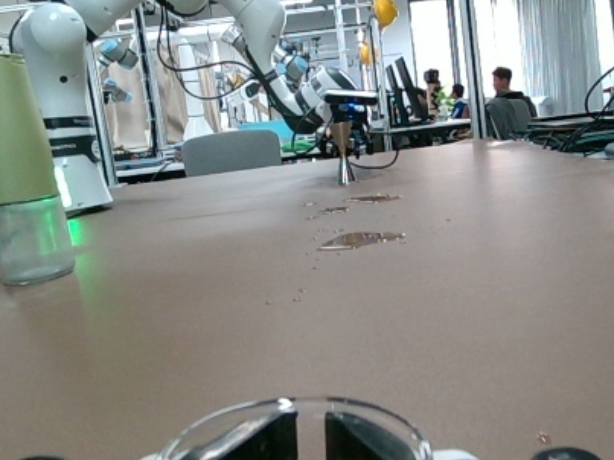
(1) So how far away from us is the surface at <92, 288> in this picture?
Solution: 0.575 m
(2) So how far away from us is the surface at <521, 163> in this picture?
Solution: 1.088 m
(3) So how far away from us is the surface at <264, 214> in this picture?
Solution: 0.905 m
